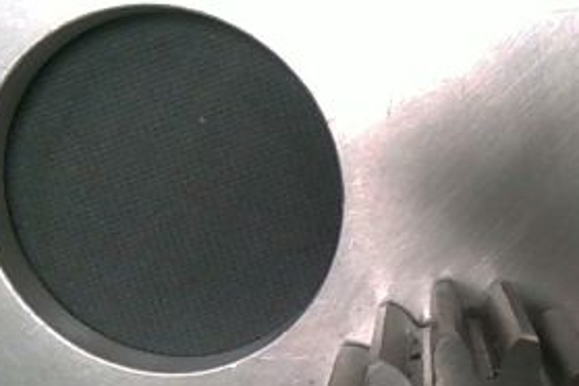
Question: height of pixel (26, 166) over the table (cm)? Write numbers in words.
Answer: zero centimetres

